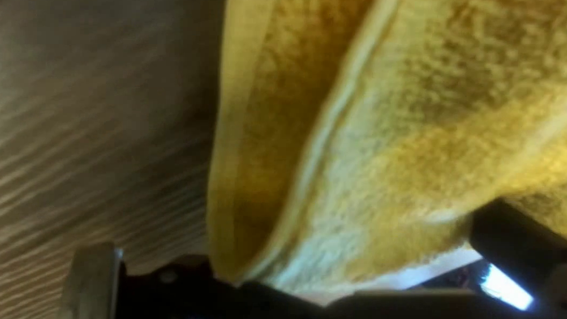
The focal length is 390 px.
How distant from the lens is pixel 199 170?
117mm

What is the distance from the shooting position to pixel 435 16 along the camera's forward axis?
3.51 inches

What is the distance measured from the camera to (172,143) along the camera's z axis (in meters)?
0.107

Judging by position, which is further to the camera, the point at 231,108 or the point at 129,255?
the point at 129,255

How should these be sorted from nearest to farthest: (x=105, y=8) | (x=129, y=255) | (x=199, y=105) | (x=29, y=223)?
(x=105, y=8) < (x=199, y=105) < (x=29, y=223) < (x=129, y=255)

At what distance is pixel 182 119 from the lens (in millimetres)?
102

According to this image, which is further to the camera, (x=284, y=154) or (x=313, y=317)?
(x=284, y=154)

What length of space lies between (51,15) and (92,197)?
56mm

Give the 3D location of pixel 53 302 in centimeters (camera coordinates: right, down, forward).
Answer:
(-8.8, 5.5, 15.5)

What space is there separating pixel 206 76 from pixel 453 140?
7.4 centimetres

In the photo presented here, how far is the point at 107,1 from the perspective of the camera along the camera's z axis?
0.253ft

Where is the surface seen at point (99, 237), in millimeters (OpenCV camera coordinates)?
(-59, 25, 131)

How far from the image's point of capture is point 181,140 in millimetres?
107

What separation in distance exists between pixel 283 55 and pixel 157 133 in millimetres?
39

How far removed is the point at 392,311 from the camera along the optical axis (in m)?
0.083

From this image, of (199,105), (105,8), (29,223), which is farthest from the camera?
(29,223)

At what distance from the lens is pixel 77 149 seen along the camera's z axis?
10.2 cm

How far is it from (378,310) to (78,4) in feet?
0.282

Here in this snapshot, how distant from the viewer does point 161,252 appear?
0.145 meters

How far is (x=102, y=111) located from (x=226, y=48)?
0.034 m

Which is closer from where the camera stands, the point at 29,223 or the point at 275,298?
the point at 275,298

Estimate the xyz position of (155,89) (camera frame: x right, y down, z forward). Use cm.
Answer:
(-3.0, -1.6, 9.4)

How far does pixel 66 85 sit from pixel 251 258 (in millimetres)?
66
